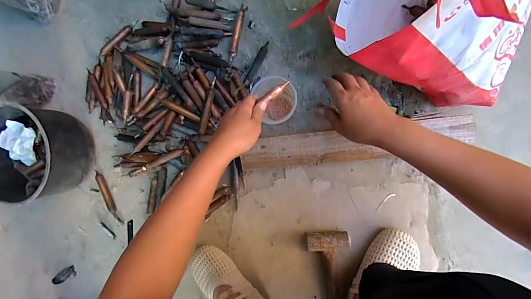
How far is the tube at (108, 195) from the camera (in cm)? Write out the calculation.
Opposite edges: (96, 170), (119, 222)
Physical size ≈ 15.3 cm
Apparent size = √((119 − 96)² + (222 − 170)²) = 57 px
Focal length ≈ 250 px
Distance from the camera = focal length × physical size ÷ apparent size = 250 × 15.3 ÷ 57 = 67.1 cm
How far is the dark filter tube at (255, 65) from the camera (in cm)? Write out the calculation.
Opposite edges: (269, 41), (247, 82)
Physical size ≈ 11.2 cm
Apparent size = √((269 − 247)² + (82 − 41)²) = 47 px
Distance from the camera = focal length × physical size ÷ apparent size = 250 × 11.2 ÷ 47 = 59.6 cm
